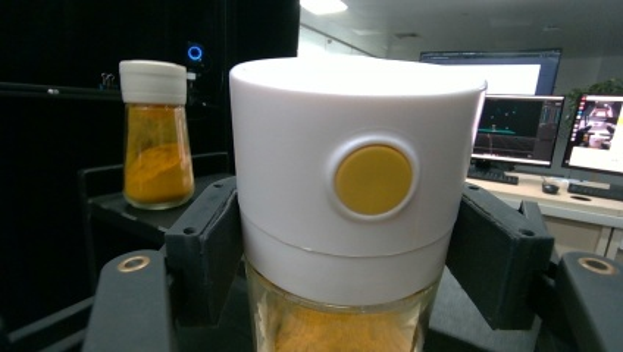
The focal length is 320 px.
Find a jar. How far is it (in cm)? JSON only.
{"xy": [159, 179], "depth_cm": 27.6}
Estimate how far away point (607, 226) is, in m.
1.129
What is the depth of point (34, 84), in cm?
86.2
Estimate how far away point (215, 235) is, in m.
0.074
